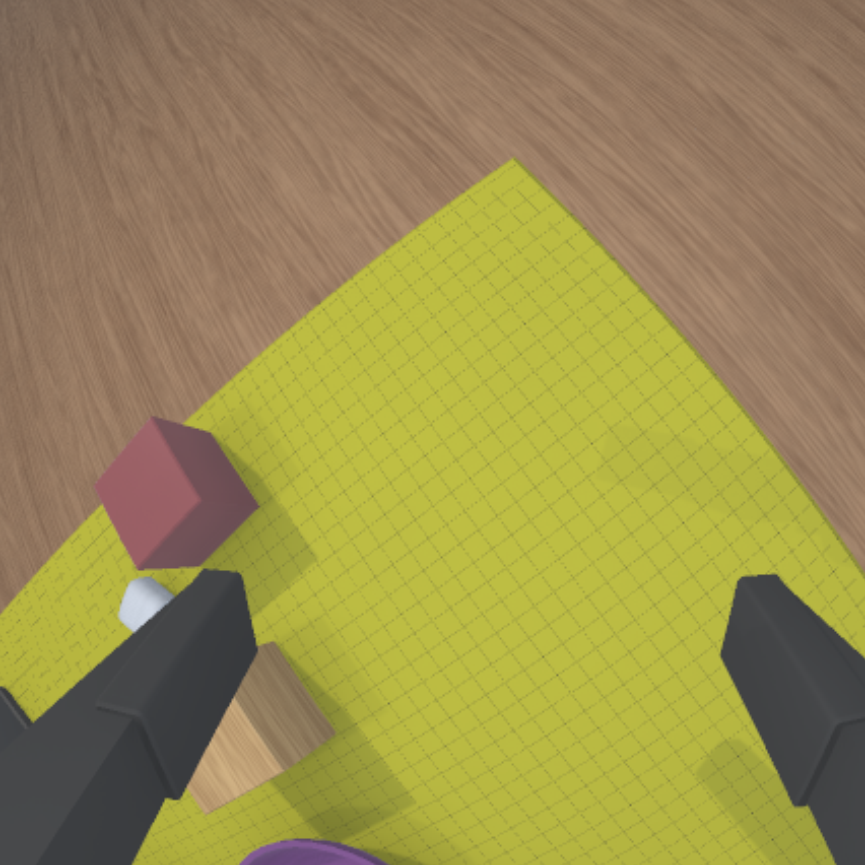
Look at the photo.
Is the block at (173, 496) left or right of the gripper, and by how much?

11.6 centimetres to the left.

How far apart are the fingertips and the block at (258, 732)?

13.3 centimetres.

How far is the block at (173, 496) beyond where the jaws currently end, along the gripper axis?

9.9 centimetres.

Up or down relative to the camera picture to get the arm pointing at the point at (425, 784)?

Down.

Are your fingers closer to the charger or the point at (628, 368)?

The point at (628, 368).

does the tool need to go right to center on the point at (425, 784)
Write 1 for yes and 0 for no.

0

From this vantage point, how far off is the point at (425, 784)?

20.4 centimetres.

